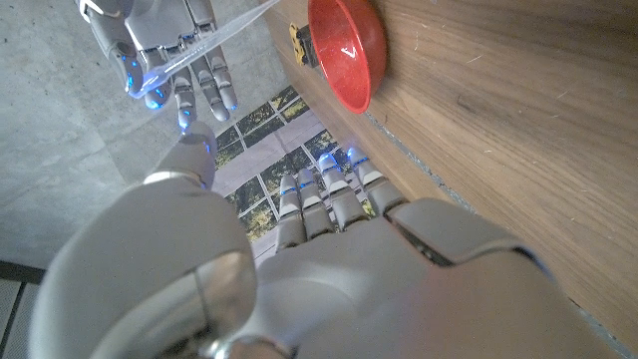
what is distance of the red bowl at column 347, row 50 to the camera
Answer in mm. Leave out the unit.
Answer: 361
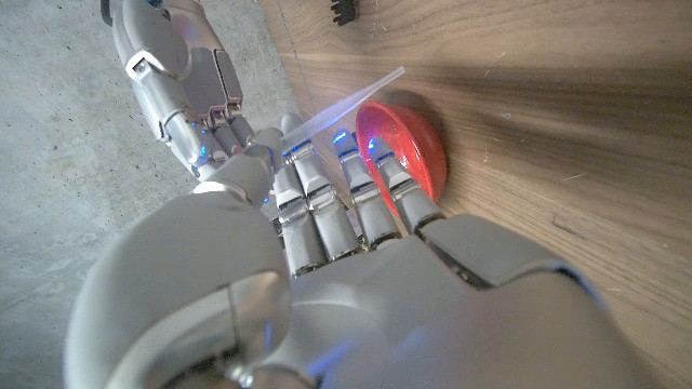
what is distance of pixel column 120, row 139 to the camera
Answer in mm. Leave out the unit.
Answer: 754
